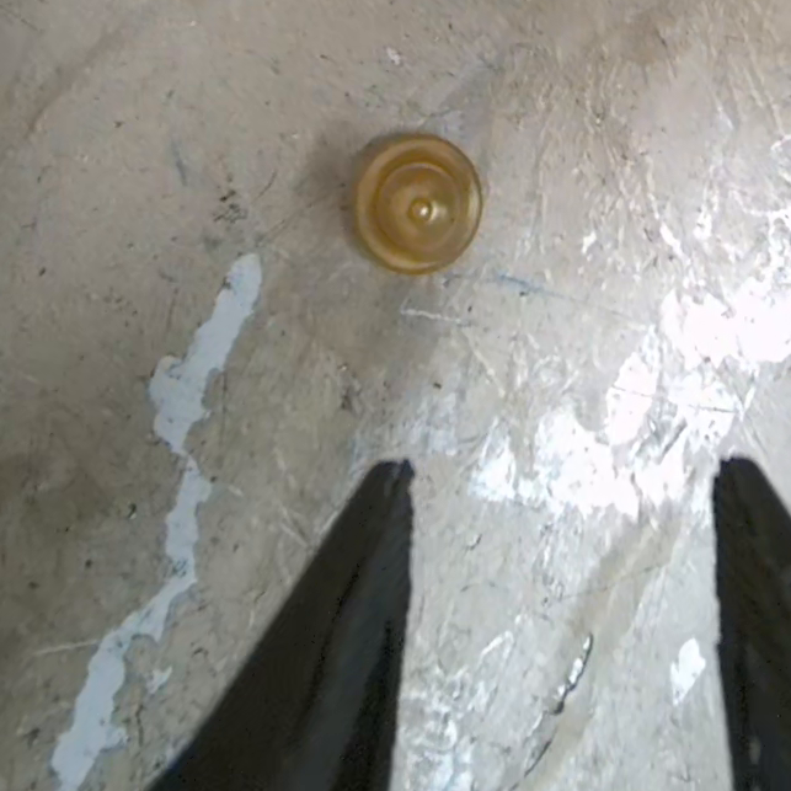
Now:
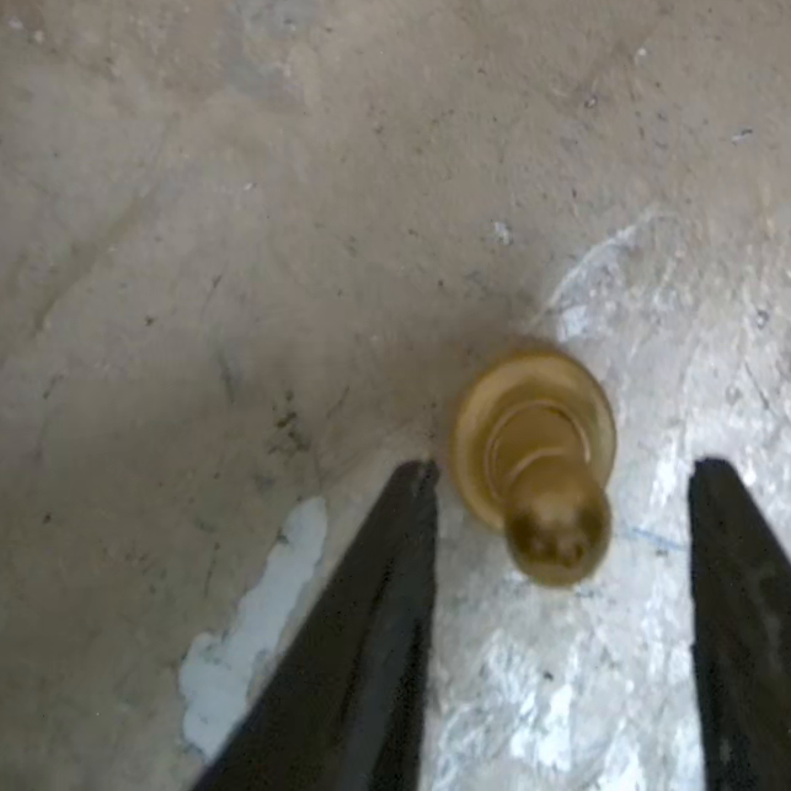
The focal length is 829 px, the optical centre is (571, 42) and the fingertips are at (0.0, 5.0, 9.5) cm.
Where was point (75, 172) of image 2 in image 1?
[57, 13]
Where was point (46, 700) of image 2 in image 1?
[45, 406]
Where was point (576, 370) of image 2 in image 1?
[453, 150]
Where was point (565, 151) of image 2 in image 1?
out of view
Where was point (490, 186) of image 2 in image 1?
[383, 22]
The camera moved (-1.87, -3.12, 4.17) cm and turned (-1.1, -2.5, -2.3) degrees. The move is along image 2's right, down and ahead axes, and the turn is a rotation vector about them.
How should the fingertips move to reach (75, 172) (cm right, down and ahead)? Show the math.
In image 1: (57, 13)
Lens distortion: small
Without the rotation = (57, 13) rotated by (1.1, 2.5, 2.3) degrees = (107, -21)
Disparity in y = -21 - 172 = -193 px
Pixels from centre = -21 - 42 = -63 px
Depth = (focal length * move down - pixels from centre * move ahead) / disparity = (829 * (-3.12) - (-63) * 4.17) / (-193) = (-2586.48 - (-262.71)) / (-193) = -2323.77 / (-193) = 12.0 cm
Right of the camera = (x - centre x) * depth / focal length = (75 - 571) * 12.0 / 829 = -7.2 cm
Down from the camera = (y - centre y) * depth / focal length = (172 - 42) * 12.0 / 829 = 1.9 cm
Offset = (right, down, depth) - fingertips = (-7.2, 1.9, 12.0) - (0.0, 5.0, 9.5) = (-7.2, -3.1, 2.5) cm
Between the fingers? no
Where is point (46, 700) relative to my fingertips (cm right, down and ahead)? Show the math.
In image 1: (45, 406)
Lens distortion: small
Without the rotation = (45, 406) rotated by (1.1, 2.5, 2.3) degrees = (85, 358)
Disparity in y = 358 - 700 = -342 px
Pixels from centre = 358 - 42 = 316 px
Depth = (focal length * move down - pixels from centre * move ahead) / disparity = (829 * (-3.12) - 316 * 4.17) / (-342) = (-2586.48 - 1317.72) / (-342) = -3904.2 / (-342) = 11.4 cm
Right of the camera ~ -7.2 cm
Down from the camera ~ 8.5 cm
Offset = (right, down, depth) - fingertips = (-7.2, 8.5, 11.4) - (0.0, 5.0, 9.5) = (-7.2, 3.5, 1.9) cm
Between the fingers? no
